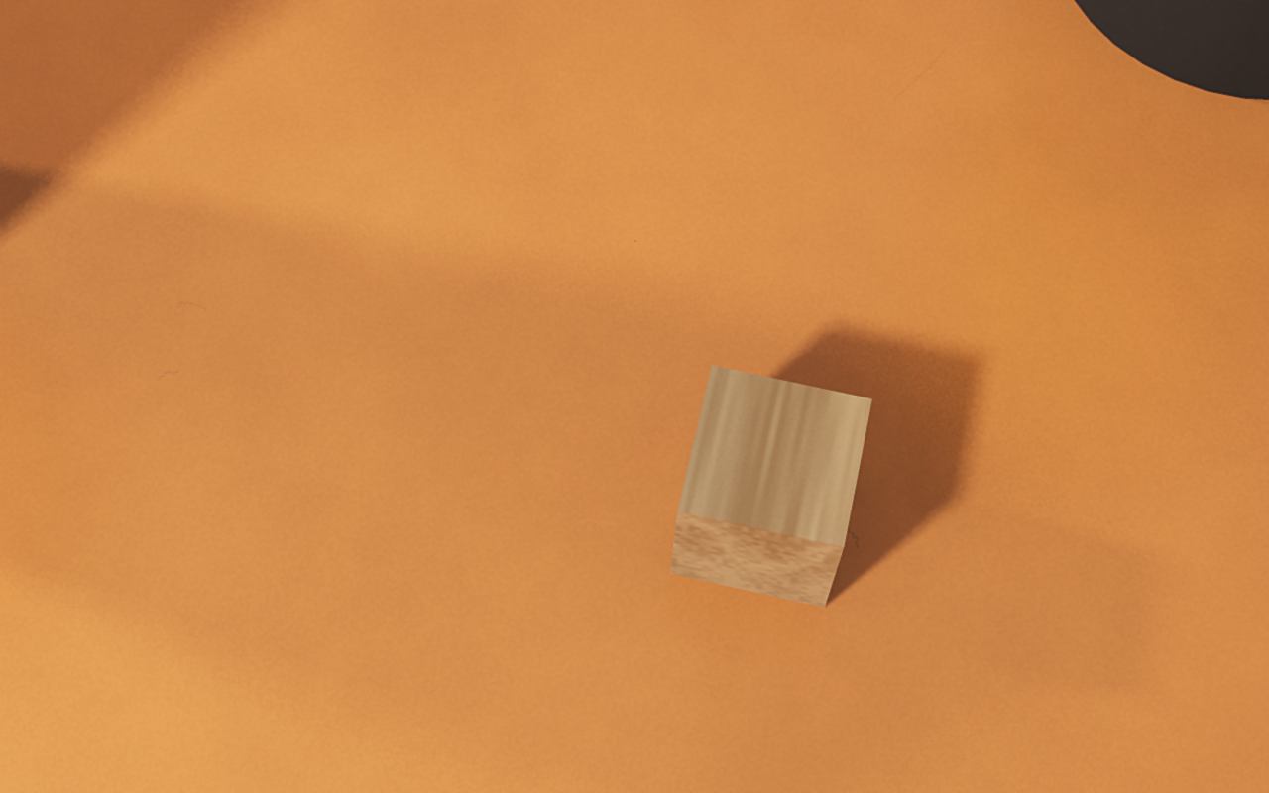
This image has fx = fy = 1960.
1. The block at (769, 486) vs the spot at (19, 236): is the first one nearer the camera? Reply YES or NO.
YES
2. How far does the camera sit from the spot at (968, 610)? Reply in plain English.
Looks like 320 millimeters.
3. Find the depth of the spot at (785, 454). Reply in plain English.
Maybe 304 millimeters.
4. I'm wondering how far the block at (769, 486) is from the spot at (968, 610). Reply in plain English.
Roughly 44 millimeters in a straight line.
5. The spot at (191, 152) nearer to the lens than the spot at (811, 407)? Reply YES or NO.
NO
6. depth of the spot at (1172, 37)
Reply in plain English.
About 361 millimeters.
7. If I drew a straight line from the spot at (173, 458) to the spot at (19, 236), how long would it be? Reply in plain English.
Around 53 millimeters, point to point.
